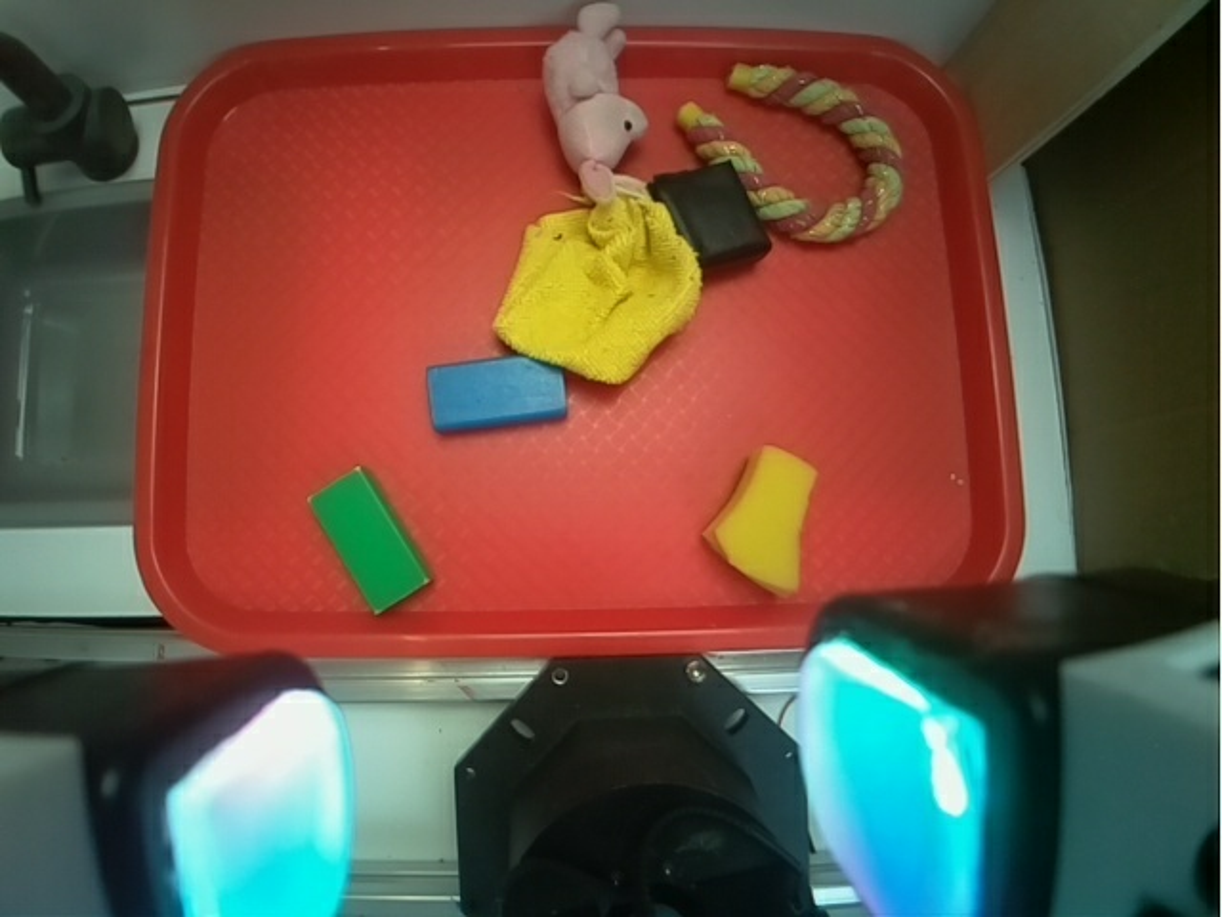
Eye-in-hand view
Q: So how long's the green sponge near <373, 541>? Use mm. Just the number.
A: 59
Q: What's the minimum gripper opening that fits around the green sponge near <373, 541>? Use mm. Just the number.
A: 31
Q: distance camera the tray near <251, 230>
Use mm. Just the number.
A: 299
